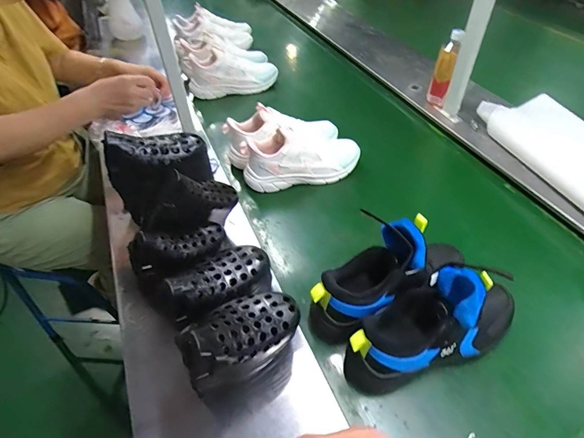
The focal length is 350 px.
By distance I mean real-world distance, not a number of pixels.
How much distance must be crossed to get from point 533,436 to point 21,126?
0.99 metres

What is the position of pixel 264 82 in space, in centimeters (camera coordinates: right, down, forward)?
(-8.3, -43.6, 113.0)

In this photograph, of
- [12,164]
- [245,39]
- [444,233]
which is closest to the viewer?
[444,233]

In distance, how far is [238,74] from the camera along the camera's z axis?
1066mm

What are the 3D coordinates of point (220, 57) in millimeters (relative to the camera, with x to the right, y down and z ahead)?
(-206, -479, 1062)

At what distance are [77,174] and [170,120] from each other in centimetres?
28.7

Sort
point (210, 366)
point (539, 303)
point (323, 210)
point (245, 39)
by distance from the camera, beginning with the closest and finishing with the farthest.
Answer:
point (210, 366), point (539, 303), point (323, 210), point (245, 39)

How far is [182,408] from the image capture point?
17.79 inches

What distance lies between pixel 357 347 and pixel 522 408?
0.26 m

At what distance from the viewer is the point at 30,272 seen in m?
1.14

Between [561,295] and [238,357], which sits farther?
[561,295]

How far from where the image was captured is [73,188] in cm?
98.9

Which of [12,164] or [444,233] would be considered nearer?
[444,233]

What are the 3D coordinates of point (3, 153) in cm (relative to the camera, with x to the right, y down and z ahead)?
(-58.3, -13.4, 77.1)

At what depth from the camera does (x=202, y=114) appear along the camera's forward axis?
1.11 meters

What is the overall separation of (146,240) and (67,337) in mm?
1226

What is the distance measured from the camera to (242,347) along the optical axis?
0.39 metres

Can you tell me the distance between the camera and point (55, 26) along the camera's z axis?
1.78 m

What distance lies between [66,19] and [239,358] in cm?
186.2

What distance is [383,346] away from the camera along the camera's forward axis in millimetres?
429

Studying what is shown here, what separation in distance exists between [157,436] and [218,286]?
0.618 feet

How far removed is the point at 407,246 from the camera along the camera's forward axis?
48.7cm

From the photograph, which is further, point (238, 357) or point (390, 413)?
point (390, 413)
